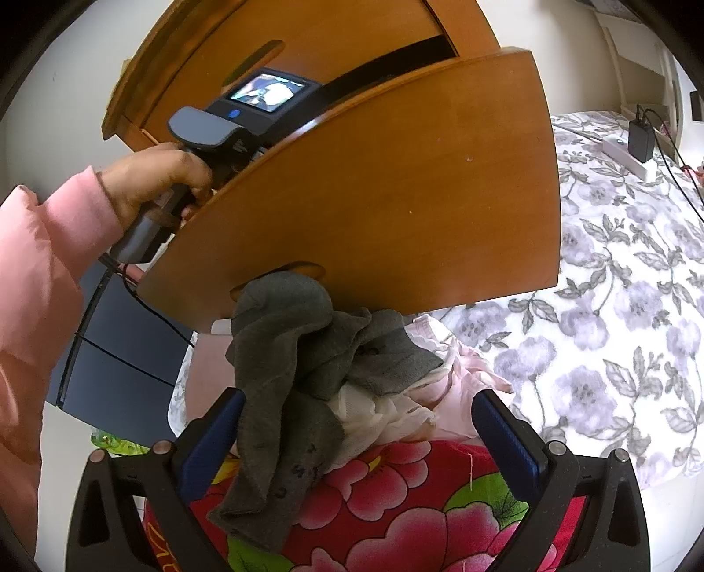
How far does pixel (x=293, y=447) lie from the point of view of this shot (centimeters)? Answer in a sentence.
Pixel (x=293, y=447) lies at roughly 11.8 centimeters from the camera.
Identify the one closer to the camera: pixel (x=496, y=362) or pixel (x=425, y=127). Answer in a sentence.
In this photo, of pixel (x=496, y=362) and pixel (x=425, y=127), the one closer to the camera is pixel (x=425, y=127).
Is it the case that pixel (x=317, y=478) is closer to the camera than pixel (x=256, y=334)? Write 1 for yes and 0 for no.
1
